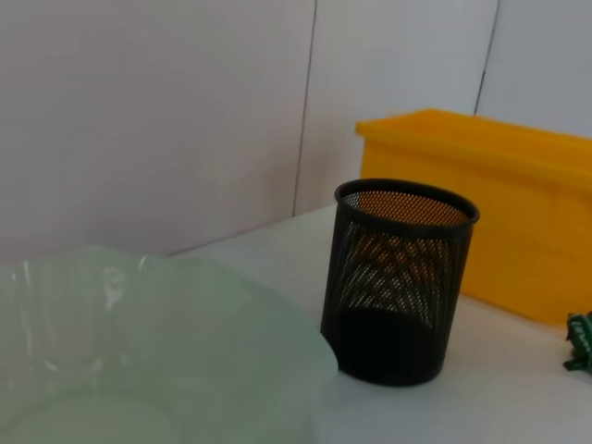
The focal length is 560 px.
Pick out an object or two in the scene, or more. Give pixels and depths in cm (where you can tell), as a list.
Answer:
- pen holder (399,277): 30.7 cm
- yellow bin (486,214)

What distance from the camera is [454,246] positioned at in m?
0.306

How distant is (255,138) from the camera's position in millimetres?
497

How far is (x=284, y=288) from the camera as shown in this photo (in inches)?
16.96

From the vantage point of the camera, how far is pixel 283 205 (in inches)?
21.99

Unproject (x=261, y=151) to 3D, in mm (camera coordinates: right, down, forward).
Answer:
(-25, -67, 508)

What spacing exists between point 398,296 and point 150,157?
0.213 metres

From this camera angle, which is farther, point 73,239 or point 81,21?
point 73,239

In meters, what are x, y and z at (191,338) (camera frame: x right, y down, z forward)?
(-0.057, 0.066, 0.331)

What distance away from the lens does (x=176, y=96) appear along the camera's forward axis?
0.418 meters

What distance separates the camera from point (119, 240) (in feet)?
1.374

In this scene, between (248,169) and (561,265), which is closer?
(561,265)

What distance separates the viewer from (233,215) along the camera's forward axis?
50.7 centimetres

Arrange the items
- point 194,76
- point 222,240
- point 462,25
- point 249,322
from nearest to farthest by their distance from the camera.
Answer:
1. point 249,322
2. point 194,76
3. point 222,240
4. point 462,25

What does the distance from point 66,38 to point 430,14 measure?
452mm

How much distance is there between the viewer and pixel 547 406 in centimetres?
33.0

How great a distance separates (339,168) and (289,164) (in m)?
0.090

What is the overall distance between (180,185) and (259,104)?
10.2 centimetres
